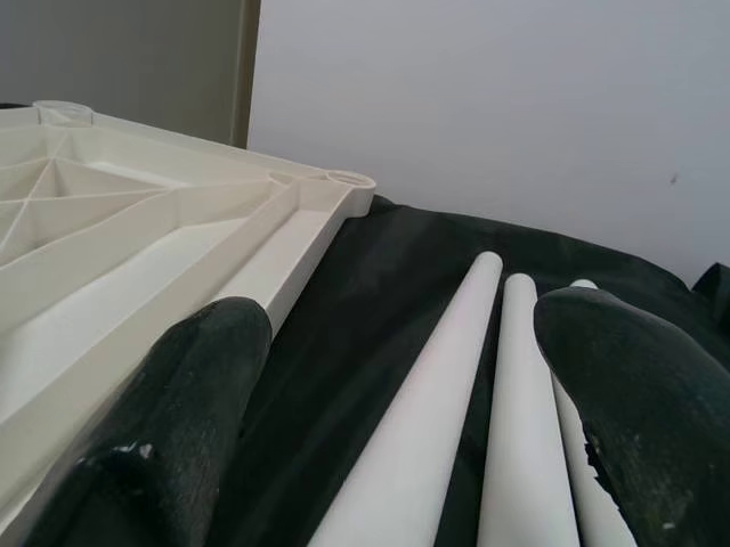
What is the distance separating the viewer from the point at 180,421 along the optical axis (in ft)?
0.202

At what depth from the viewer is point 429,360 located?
0.636 feet

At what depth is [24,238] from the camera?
0.852 feet

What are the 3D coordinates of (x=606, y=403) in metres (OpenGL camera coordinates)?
(0.039, -0.023, -0.074)

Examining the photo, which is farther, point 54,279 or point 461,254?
point 461,254

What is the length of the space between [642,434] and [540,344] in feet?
0.111

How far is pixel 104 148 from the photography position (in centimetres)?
43.6

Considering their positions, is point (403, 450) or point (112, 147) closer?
point (403, 450)

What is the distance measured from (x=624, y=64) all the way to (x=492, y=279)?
0.303 m

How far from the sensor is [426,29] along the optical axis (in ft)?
1.598

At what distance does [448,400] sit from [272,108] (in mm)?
476

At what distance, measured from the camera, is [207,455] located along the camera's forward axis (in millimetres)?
66

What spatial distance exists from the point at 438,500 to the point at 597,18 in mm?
486

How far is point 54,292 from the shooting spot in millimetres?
231

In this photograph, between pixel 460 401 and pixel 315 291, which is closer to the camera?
pixel 460 401

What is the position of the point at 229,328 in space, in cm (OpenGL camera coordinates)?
(-2.4, -1.1, -8.2)

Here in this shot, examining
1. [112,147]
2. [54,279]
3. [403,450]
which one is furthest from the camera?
[112,147]

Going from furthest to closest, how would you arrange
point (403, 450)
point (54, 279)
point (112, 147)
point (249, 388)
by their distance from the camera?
point (112, 147) > point (54, 279) > point (403, 450) > point (249, 388)

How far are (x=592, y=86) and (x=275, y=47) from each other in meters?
0.349

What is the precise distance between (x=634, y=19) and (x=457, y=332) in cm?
40.6

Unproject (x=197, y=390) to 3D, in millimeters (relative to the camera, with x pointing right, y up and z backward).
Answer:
(-24, -18, -67)

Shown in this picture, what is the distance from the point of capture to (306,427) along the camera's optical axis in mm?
182

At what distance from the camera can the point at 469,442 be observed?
0.198m
